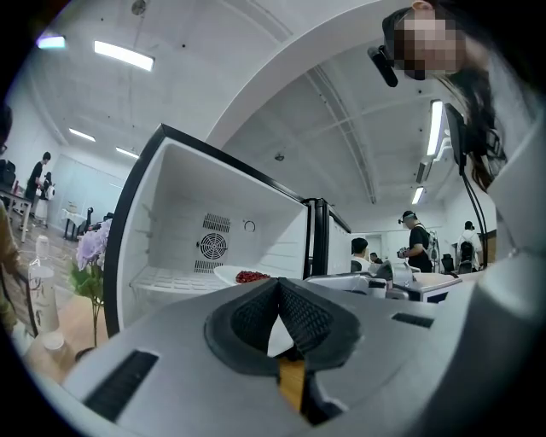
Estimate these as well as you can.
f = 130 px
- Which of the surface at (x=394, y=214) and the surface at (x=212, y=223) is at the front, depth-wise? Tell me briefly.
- Should be the surface at (x=212, y=223).
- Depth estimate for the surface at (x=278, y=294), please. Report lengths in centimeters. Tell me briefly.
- I'd say 9.9 cm.
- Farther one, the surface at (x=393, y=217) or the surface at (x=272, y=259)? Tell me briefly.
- the surface at (x=393, y=217)
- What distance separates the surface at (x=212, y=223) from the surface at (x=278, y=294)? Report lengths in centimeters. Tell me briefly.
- About 34.9 cm.
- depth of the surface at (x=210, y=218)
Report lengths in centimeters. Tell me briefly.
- Maybe 37.9 cm.
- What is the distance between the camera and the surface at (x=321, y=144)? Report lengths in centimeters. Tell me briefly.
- I'd say 257.8 cm.
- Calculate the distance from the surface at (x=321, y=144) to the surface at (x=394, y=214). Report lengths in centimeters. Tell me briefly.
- The distance is about 450.2 cm.
